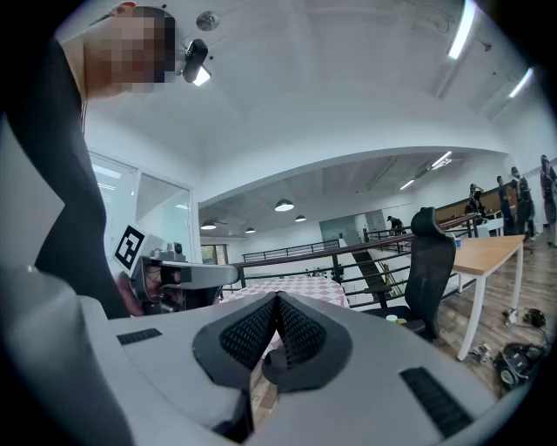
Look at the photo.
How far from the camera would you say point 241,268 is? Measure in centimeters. 187.1 centimeters
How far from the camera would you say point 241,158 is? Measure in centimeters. 197.6 centimeters
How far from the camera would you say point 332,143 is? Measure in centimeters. 155.6 centimeters
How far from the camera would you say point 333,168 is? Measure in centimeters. 430.7 centimeters
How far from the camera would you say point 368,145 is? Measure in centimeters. 139.6 centimeters
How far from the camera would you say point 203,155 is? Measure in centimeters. 223.6 centimeters
